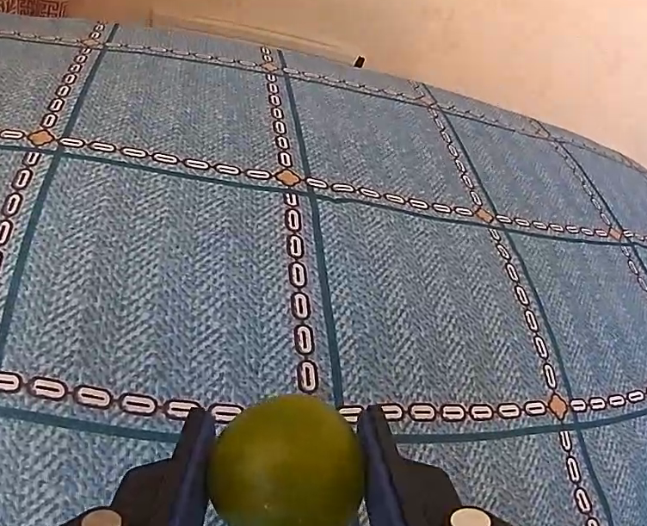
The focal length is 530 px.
the camera and pixel x=418, y=491 less than 2.5 inches apart? True or false?
false

What depth does the camera see pixel x=543, y=264 at?
approx. 11.8 inches

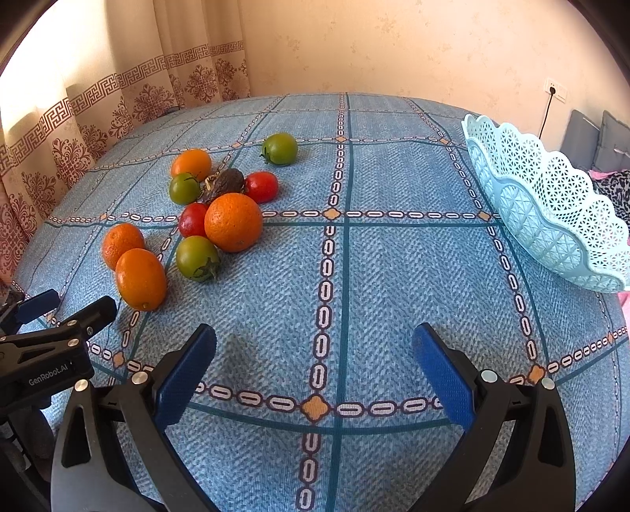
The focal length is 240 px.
the camera and pixel x=266, y=73 less than 70 inches apart? True or false?
true

What depth does the camera see pixel x=395, y=137 at?
approx. 9.8 inches

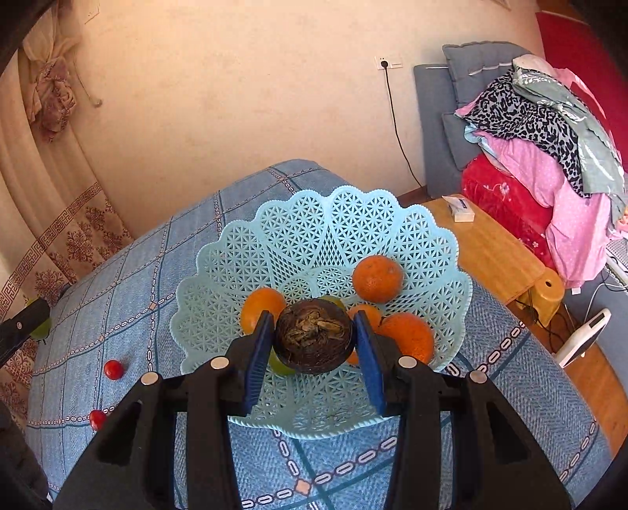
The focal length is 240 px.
the camera and pixel x=241, y=175 less than 30 inches apart? True or false?
false

What depth does the camera see pixel x=317, y=50 at?
approx. 31.4 inches

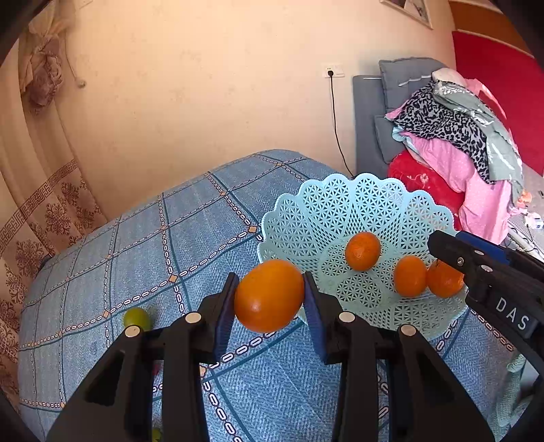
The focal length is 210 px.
the camera and pixel x=247, y=279 less than 3 inches apart? True or false?
false

What depth does the camera see pixel x=362, y=290 at?
approx. 7.2 inches

